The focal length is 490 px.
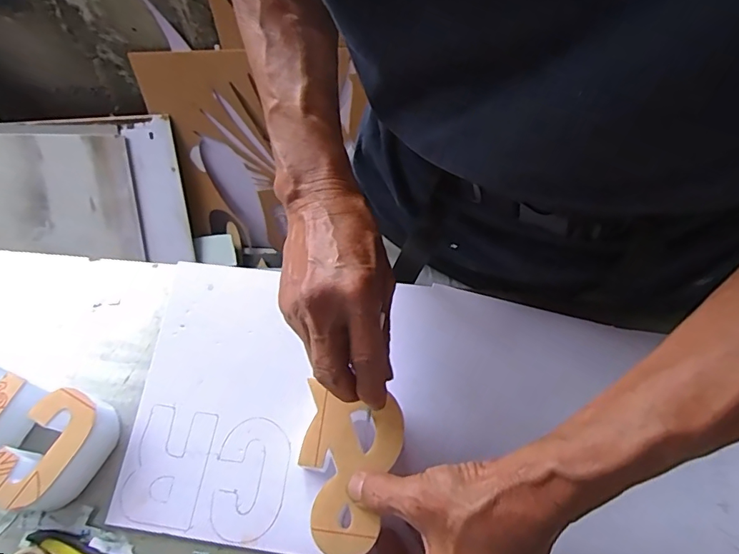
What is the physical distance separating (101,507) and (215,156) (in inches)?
38.15

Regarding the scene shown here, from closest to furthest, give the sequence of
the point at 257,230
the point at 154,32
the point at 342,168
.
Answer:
the point at 342,168
the point at 154,32
the point at 257,230

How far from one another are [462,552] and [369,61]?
0.908 ft

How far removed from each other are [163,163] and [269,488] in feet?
3.258

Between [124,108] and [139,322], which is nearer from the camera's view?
[139,322]

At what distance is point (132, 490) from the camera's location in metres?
0.362

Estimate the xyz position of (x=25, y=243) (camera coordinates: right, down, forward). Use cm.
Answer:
(-85.7, -8.5, 119.3)

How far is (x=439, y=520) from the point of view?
26.4cm

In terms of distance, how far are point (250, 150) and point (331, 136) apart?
909 mm

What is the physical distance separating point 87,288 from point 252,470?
234 millimetres

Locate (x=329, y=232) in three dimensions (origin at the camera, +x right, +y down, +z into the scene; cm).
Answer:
(-2.5, -2.8, 30.3)

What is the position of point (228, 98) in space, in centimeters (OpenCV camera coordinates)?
(-31.8, -40.1, 109.2)

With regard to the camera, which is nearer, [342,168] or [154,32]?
[342,168]

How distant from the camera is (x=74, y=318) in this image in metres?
0.435

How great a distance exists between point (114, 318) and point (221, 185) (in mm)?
849

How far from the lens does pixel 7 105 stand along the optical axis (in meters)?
1.124

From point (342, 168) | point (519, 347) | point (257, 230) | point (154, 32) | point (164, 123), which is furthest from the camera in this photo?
point (257, 230)

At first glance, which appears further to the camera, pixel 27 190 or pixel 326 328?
pixel 27 190

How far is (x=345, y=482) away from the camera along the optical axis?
12.85 inches

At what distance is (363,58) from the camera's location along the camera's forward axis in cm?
29.0

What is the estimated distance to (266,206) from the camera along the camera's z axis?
1.270 m

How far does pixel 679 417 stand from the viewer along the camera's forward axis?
0.224 meters

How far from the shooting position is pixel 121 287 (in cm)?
45.1
